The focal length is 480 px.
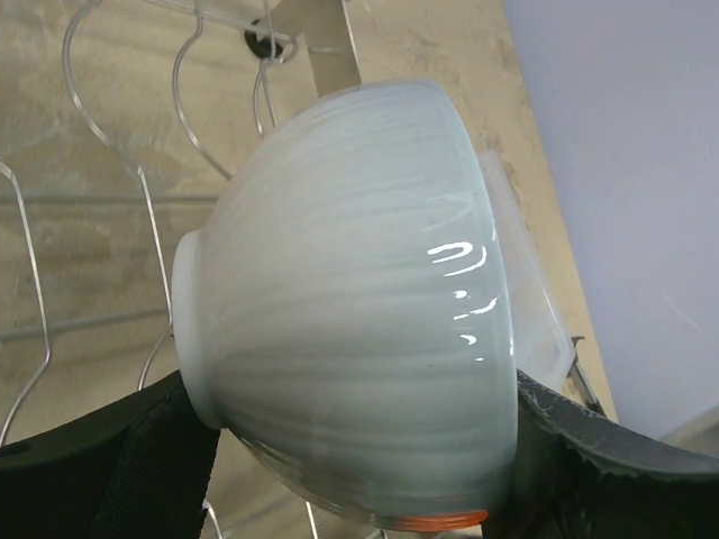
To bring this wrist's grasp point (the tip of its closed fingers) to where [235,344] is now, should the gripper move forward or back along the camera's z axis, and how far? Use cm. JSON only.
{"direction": "back", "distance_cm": 5.4}

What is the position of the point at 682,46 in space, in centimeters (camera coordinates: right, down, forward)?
(34.8, -24.0, 50.2)

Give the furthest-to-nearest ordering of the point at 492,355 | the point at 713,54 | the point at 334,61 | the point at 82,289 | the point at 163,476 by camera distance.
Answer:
the point at 713,54 > the point at 334,61 > the point at 82,289 > the point at 163,476 > the point at 492,355

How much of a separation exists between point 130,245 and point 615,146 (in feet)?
1.804

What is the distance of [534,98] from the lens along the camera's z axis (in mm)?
610

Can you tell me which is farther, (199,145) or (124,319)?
(199,145)

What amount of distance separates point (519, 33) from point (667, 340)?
0.425 m

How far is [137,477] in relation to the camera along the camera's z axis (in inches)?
3.61

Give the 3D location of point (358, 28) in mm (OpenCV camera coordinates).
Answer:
(0, -184, 369)

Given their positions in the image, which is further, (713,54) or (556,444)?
(713,54)

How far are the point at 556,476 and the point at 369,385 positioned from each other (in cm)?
3.5

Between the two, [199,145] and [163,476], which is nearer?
[163,476]

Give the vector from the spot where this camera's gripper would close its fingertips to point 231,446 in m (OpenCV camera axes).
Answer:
(-0.059, 0.058, 0.082)

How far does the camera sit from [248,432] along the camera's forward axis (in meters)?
0.100

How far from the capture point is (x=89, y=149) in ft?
0.694

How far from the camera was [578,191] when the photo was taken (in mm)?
597

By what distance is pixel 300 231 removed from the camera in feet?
0.288

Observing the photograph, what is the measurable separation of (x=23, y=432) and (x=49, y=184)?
95 mm

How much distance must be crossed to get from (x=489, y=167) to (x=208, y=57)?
0.220m

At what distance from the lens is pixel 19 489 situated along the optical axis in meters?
0.063

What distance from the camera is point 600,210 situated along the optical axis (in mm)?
585

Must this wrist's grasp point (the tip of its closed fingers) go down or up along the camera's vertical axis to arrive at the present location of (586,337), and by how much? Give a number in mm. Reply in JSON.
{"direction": "down", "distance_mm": 56}

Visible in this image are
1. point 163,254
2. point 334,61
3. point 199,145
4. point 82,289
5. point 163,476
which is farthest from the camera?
point 334,61

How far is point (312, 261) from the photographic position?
8.5 cm

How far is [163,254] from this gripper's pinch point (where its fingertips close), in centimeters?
12.2

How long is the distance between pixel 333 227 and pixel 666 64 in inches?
23.28

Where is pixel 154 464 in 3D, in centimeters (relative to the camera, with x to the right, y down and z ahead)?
(-4.1, 3.9, 9.8)
